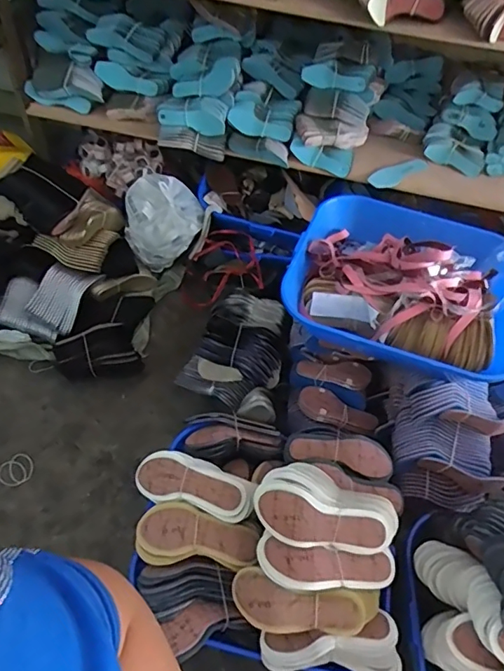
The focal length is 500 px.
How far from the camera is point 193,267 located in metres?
1.908

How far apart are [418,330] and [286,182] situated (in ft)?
2.524

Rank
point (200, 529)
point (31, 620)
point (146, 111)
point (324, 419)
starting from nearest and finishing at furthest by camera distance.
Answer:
point (31, 620) → point (200, 529) → point (324, 419) → point (146, 111)

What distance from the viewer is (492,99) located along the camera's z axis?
1.727m

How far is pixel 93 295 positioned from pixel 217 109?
0.749 metres

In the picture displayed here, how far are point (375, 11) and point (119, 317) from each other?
1193 mm

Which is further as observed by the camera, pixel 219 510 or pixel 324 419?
pixel 324 419

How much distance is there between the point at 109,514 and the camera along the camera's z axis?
139.8 cm

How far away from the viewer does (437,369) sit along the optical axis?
4.202 feet

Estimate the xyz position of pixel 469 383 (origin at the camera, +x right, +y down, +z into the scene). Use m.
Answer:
(0.565, 0.125, 1.313)

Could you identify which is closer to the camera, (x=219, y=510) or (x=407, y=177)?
(x=219, y=510)

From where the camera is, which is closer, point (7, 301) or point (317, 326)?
point (317, 326)

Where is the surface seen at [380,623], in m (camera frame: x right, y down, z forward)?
(0.265, 0.598, 1.054)

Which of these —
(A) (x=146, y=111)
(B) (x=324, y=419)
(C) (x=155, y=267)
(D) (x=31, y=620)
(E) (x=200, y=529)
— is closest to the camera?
(D) (x=31, y=620)

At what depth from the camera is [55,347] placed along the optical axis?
5.272 feet

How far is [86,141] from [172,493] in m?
1.511

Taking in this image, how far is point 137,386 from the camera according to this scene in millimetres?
1686

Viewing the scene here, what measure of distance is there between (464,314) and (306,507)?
66.6 centimetres

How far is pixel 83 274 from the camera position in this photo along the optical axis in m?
1.689

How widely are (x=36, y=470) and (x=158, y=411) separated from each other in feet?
1.282

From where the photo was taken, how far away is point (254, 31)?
1719mm

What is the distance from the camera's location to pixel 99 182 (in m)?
1.985

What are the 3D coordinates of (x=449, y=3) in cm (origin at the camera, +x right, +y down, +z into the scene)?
(50.6, -85.3, 126.6)
